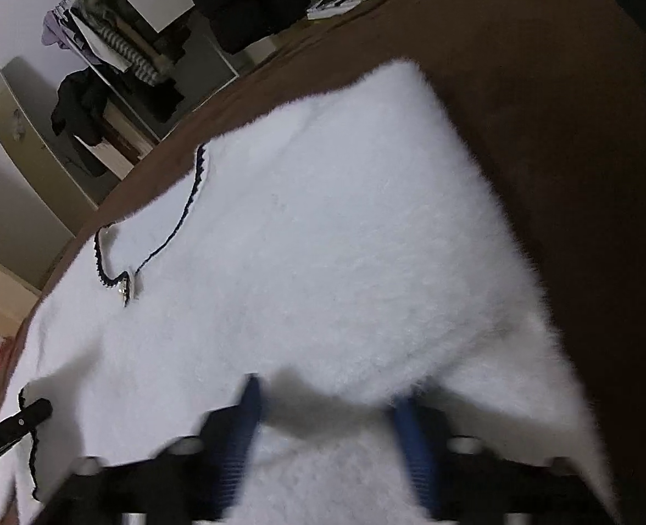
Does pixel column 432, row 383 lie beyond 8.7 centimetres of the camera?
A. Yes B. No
A. Yes

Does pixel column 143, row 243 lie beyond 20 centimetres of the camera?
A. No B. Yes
B. Yes

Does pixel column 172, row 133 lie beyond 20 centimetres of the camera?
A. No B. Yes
B. Yes

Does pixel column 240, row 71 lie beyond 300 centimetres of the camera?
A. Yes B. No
B. No

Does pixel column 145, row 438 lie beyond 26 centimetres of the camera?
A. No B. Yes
A. No

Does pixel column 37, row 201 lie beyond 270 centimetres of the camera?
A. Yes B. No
B. No

